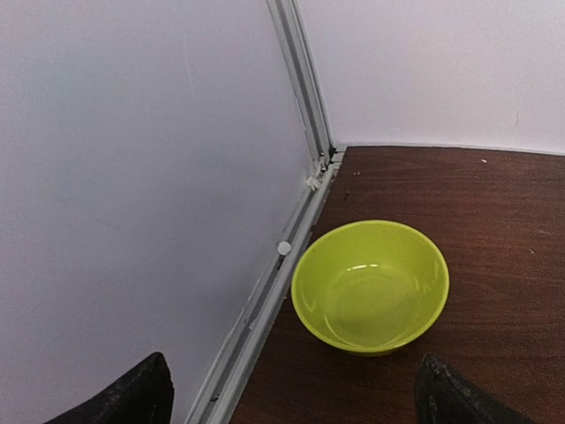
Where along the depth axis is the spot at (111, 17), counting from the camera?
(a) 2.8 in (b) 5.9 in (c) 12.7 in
b
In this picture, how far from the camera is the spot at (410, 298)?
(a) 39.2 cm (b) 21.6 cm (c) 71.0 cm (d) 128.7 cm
b
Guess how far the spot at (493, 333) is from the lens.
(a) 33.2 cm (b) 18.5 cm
b
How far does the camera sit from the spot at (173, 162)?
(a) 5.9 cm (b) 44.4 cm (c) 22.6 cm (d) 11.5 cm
c
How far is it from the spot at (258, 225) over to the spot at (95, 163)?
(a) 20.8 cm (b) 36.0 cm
a
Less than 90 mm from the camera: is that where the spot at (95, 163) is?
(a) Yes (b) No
b
